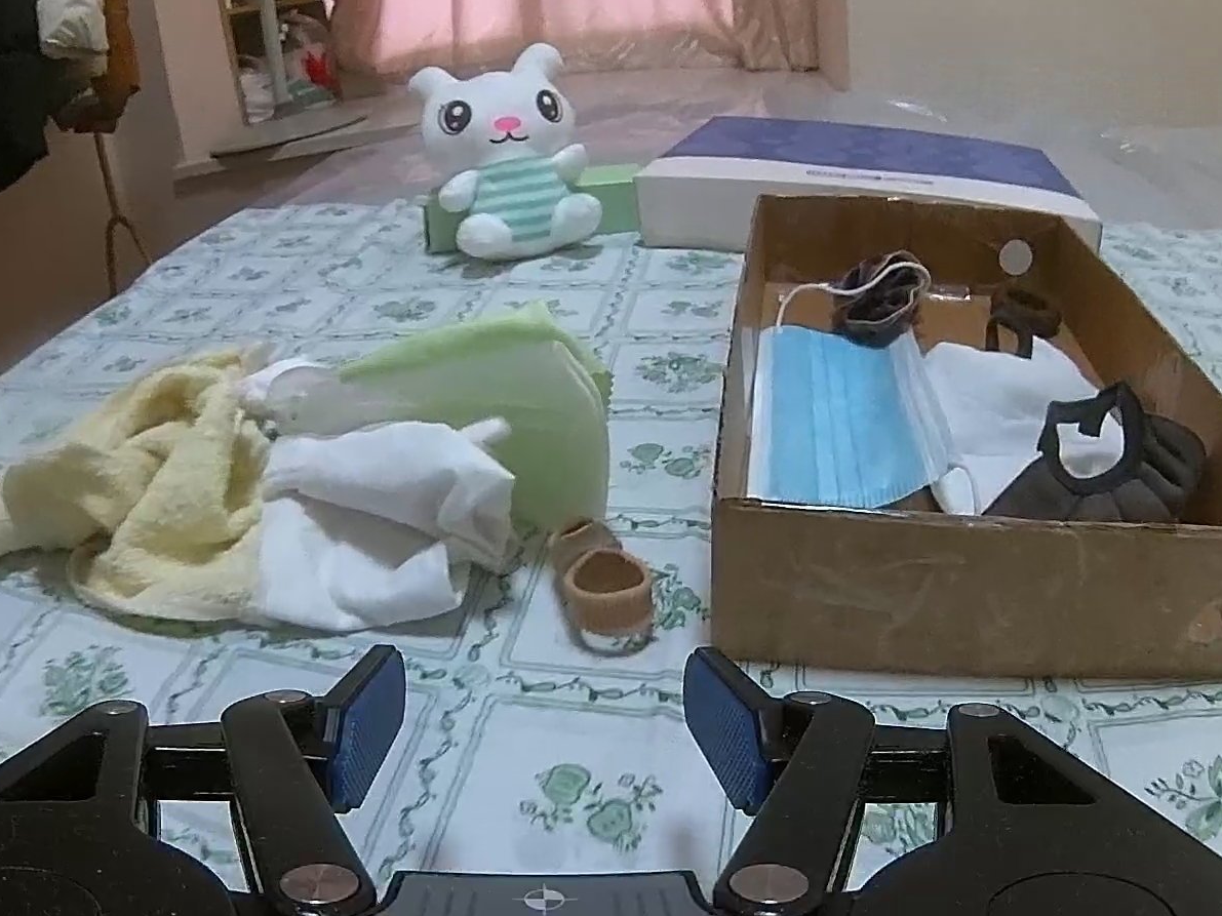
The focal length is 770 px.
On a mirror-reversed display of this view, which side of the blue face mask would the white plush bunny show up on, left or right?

right

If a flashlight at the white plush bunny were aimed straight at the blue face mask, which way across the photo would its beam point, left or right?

right

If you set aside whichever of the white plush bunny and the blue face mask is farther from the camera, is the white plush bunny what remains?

no

